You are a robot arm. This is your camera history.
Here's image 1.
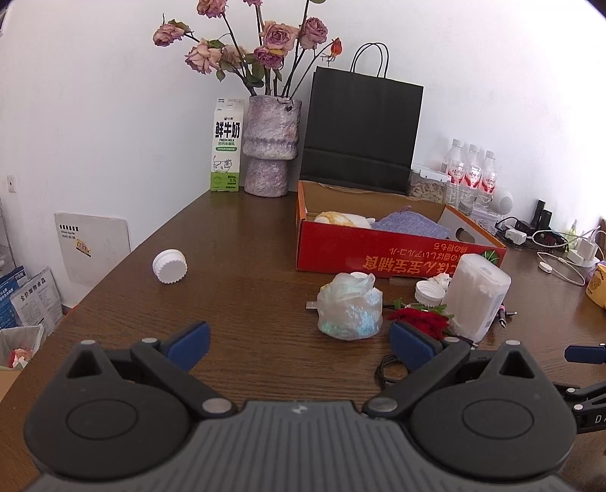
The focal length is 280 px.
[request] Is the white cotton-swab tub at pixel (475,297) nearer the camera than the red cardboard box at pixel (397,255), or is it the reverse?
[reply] The white cotton-swab tub.
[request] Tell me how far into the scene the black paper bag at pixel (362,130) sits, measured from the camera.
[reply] 23.1 in.
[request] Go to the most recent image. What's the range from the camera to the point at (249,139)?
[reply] 23.8 in.
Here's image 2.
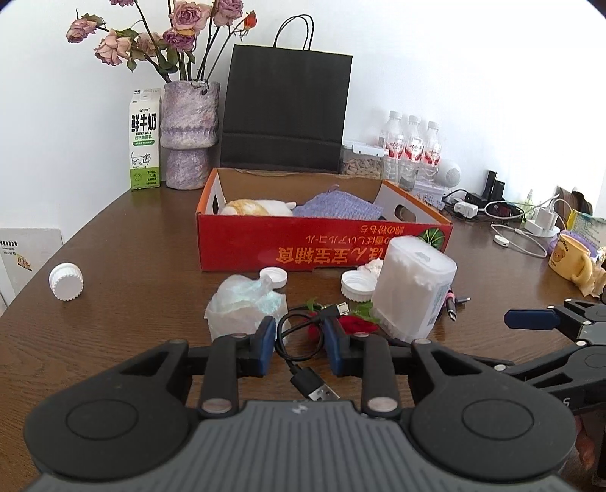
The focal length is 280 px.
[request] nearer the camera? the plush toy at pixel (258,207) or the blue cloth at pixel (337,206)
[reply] The plush toy.
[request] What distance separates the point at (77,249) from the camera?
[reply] 12.3 in.
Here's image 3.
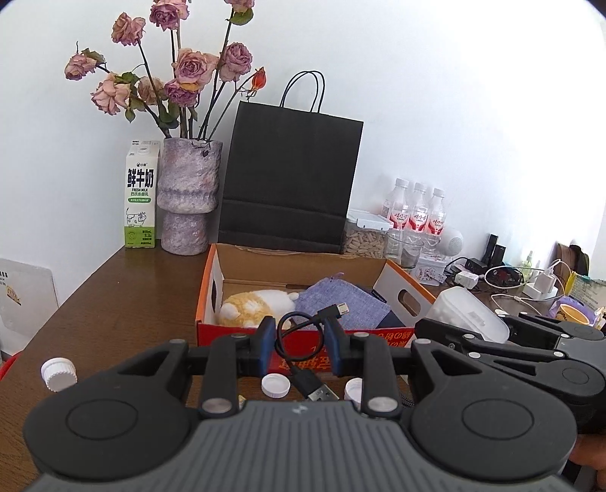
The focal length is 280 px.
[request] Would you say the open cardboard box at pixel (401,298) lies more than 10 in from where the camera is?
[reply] Yes.
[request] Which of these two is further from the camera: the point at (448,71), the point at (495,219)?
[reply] The point at (495,219).
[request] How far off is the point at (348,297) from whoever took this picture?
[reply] 15.4 in.
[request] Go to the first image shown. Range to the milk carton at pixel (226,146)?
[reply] 24.6 in.
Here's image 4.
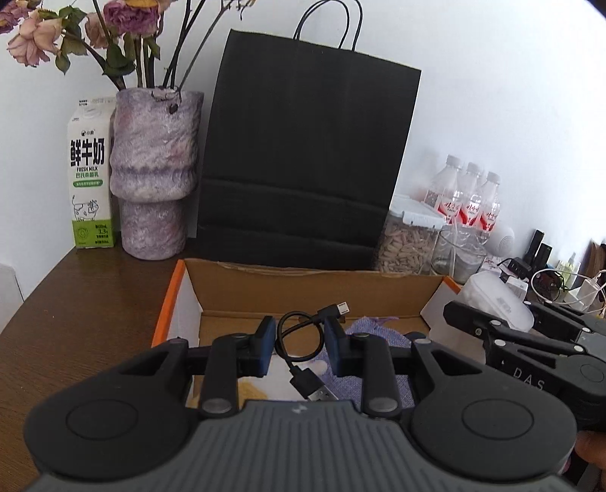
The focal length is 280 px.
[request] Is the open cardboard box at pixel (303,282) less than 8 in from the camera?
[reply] No.
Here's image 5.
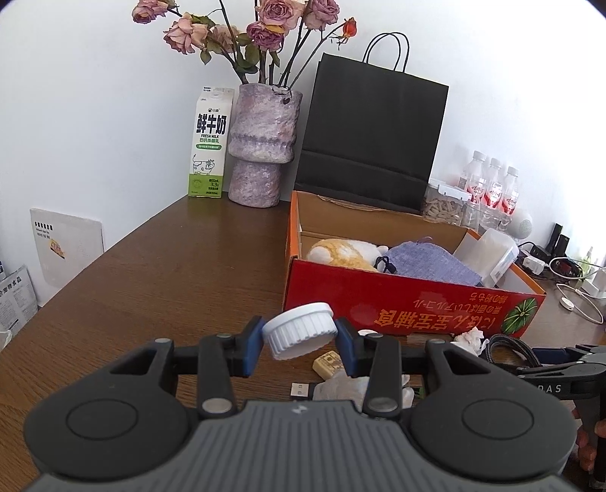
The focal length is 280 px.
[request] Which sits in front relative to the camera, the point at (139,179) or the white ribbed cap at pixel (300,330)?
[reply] The white ribbed cap at pixel (300,330).
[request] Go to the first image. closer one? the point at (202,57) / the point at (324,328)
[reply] The point at (324,328).
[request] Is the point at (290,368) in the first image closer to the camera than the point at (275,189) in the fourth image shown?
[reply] Yes.
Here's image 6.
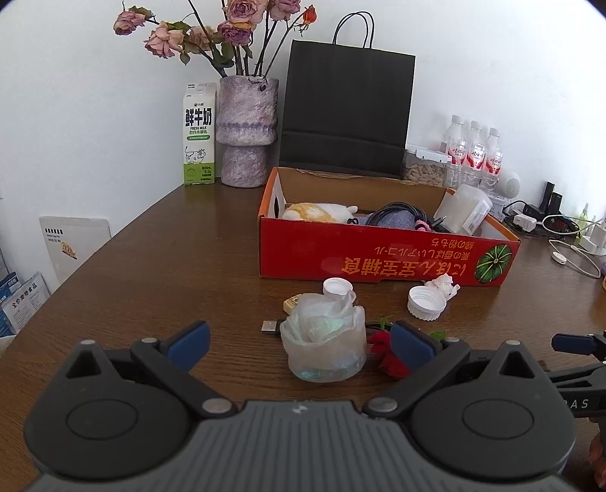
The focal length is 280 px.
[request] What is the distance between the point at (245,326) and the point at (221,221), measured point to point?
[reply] 9.2 in.
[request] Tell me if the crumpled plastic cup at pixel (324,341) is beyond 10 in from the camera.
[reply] No.
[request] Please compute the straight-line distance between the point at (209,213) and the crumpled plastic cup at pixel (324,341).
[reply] 14.0 in.
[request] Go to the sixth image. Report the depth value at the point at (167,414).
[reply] 2.0 in.
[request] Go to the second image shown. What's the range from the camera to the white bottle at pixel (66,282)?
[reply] 8.4 in.
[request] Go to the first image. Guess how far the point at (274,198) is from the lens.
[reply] 25.9 in.
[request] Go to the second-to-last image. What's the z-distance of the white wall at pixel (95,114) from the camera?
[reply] 22.2 in.
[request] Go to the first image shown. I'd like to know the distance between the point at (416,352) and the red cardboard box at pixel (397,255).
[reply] 10.5 in.
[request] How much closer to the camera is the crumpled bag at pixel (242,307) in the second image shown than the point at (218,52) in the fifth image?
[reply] 8.0 in.
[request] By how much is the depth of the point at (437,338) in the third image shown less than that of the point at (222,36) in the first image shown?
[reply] 15.7 in.
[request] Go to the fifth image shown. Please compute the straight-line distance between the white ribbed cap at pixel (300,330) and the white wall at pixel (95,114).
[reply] 33.0 in.
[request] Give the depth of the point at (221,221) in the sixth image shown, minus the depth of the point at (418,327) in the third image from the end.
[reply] 3.1 in.
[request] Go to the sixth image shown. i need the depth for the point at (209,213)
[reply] 18.0 in.
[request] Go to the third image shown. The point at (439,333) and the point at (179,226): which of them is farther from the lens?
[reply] The point at (179,226).
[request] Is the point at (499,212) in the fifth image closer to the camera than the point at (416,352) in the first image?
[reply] No.
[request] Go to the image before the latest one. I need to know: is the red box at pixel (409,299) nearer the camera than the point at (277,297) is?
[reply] Yes.
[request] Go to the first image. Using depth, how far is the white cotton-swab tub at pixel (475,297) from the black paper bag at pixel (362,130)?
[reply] 18.4 in.
